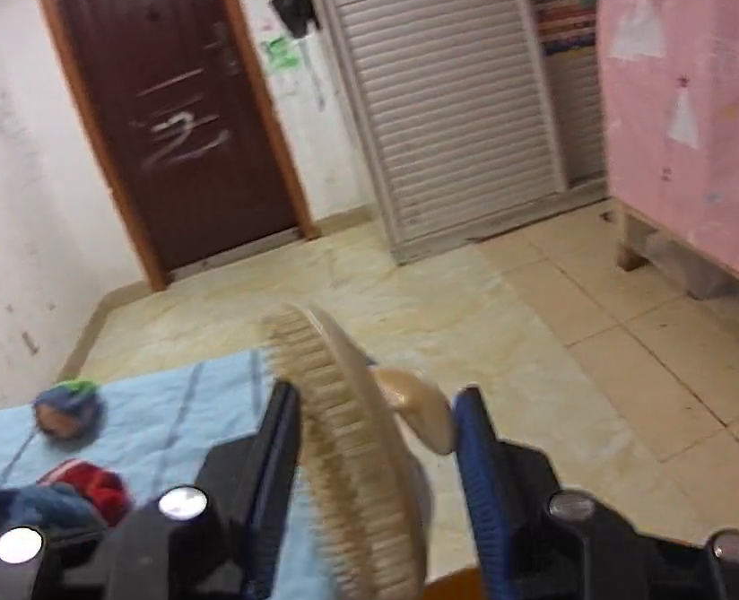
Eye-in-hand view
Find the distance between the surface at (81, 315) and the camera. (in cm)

238

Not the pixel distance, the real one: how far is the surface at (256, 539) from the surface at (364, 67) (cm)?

195

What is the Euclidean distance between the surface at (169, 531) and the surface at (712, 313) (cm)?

163

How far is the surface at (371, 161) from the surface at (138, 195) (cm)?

127

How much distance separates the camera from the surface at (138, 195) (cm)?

253

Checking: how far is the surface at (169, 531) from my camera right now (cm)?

7

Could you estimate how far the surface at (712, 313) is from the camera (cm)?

136

